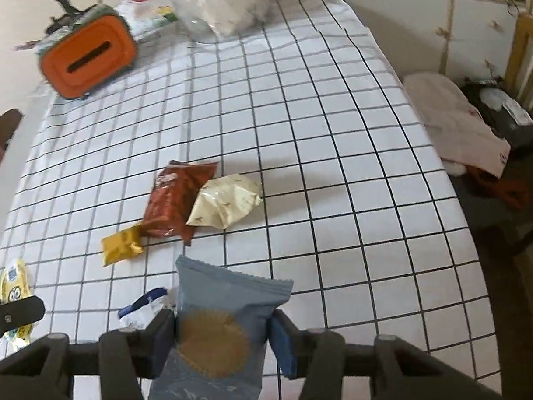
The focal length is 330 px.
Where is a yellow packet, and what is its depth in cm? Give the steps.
Pixel: (120, 245)
Edges: (117, 232), (125, 258)
Span in the image = sqrt((125 - 117)^2 + (258 - 232)^2) = 27 px
Real span: about 3.2 cm
Distance = focal length * real span / span in the image = 330 * 3.2 / 27 = 39.1 cm
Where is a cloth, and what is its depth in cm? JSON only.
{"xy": [461, 137], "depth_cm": 57.8}
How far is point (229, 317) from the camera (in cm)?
13.0
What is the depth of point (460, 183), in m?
0.591
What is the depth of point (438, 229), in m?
0.285
